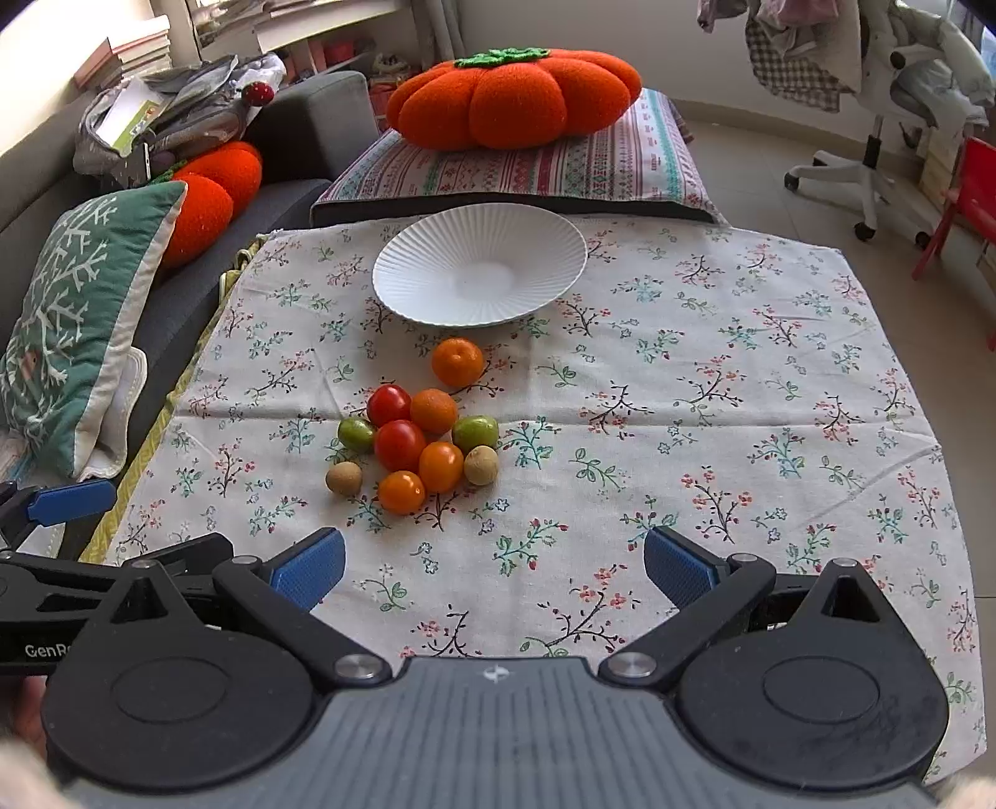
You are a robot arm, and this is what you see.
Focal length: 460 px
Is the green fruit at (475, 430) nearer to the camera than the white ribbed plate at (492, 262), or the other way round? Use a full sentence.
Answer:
Checking the white ribbed plate at (492, 262) against the green fruit at (475, 430), the one with less depth is the green fruit.
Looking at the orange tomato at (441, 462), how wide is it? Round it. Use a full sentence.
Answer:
To fit around the orange tomato at (441, 462), the fingers should spread 3 cm.
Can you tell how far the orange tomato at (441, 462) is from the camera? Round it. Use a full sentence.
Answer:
The z-distance from the camera to the orange tomato at (441, 462) is 32 cm.
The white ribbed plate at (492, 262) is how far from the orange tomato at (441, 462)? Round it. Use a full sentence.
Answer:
The 3D distance between the orange tomato at (441, 462) and the white ribbed plate at (492, 262) comes to 26 cm.
